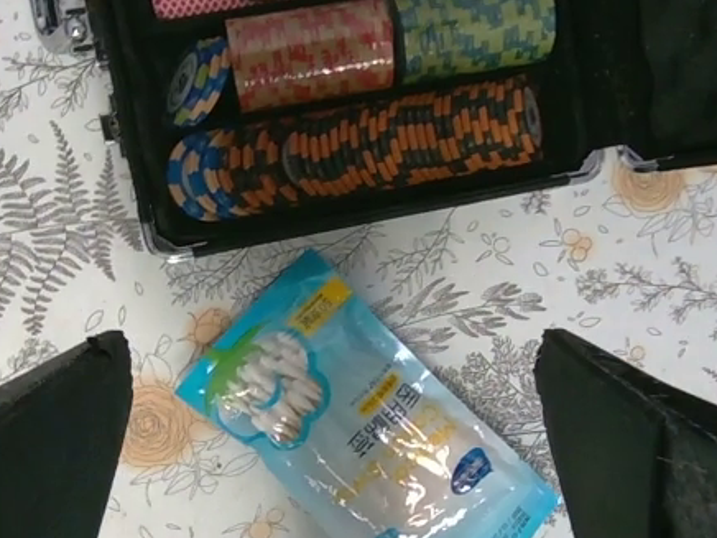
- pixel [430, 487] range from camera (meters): 0.342
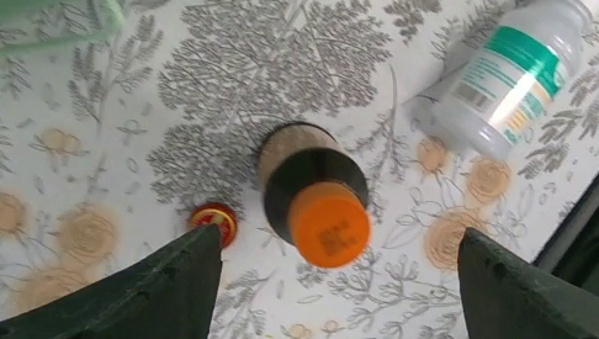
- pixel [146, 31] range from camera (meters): 0.256
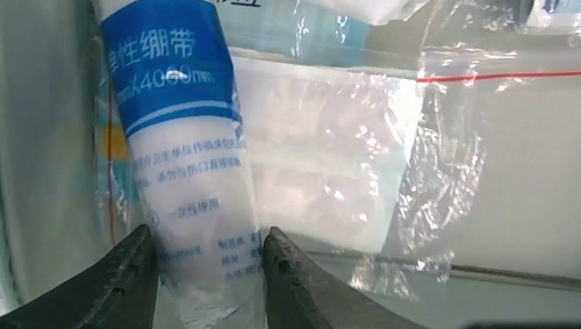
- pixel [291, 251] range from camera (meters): 0.120
